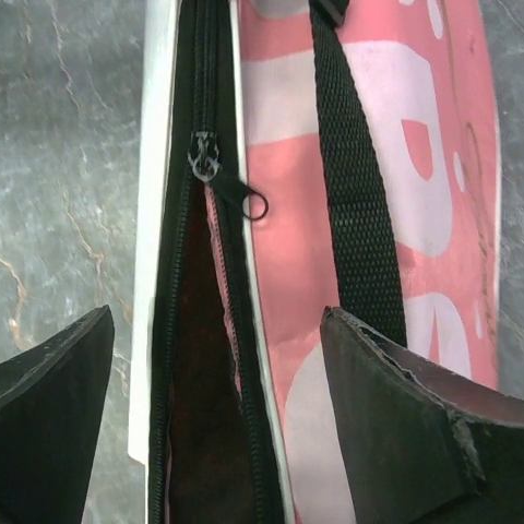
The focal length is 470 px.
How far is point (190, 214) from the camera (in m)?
0.142
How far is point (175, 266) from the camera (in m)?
0.139
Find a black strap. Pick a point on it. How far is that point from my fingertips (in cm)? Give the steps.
Where the fingertips would meet: at (217, 317), depth ≈ 15.0 cm
Black strap: at (358, 206), depth ≈ 14.2 cm
Ahead = object depth - fingertip depth = 14.2 - 15.0 = -0.8 cm
Right of the fingertips ≈ 4.2 cm
Down from the fingertips ≈ -3.4 cm
Distance = √(ahead² + right² + down²) = √((-0.8)² + 4.2² + (-3.4)²) = 5.5 cm
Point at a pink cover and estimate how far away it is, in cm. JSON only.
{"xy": [413, 40], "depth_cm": 16.5}
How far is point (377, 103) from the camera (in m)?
0.153
